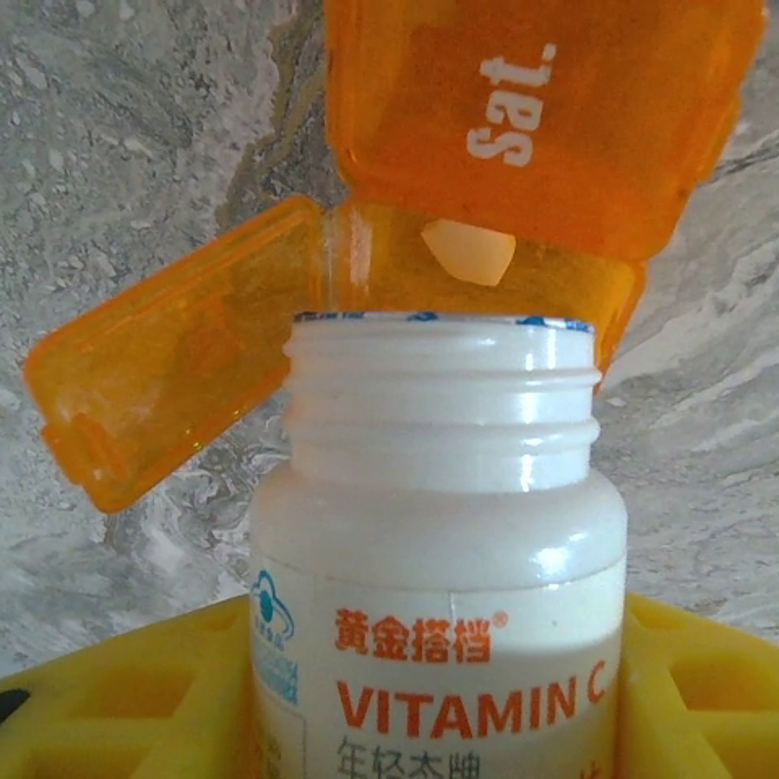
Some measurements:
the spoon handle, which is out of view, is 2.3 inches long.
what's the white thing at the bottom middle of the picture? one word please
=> bottle
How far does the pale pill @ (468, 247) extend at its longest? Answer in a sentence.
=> The object referred to as the pale pill @ (468, 247) is roughly 1.1 cm long.
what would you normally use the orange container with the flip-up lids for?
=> it's for sorting pills by the day you take them.
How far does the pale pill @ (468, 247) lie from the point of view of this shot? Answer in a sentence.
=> Measured from the camera, the pale pill @ (468, 247) is 8.0 cm away.
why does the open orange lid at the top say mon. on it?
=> it doesn't, it says sat.
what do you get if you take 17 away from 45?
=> taking 17 away from 45 leaves 28.
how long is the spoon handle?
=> 2.3 inches
